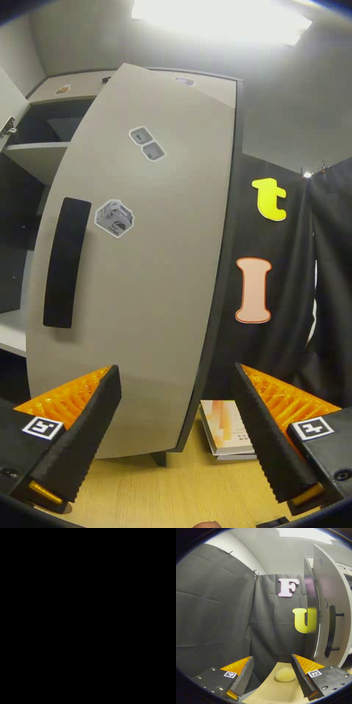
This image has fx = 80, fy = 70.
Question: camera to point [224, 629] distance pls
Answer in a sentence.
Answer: As far as I can tell, point [224, 629] is 0.662 meters from the camera.

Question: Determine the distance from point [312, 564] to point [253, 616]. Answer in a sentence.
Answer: The actual distance between point [312, 564] and point [253, 616] is close to 0.908 meters.

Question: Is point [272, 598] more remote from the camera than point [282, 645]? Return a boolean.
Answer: True

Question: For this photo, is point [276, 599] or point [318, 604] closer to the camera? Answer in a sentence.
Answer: Measured from the camera, the closer of point [276, 599] and point [318, 604] is point [318, 604].

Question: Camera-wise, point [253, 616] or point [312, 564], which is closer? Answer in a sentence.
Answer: Between point [253, 616] and point [312, 564], the one that comes first in depth is point [312, 564].

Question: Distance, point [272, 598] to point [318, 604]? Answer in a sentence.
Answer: Taking depth into account, point [272, 598] and point [318, 604] are 0.713 meters apart.

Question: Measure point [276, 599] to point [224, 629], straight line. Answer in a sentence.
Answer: The estimated distance from point [224, 629] to point [276, 599] is 0.748 meters.

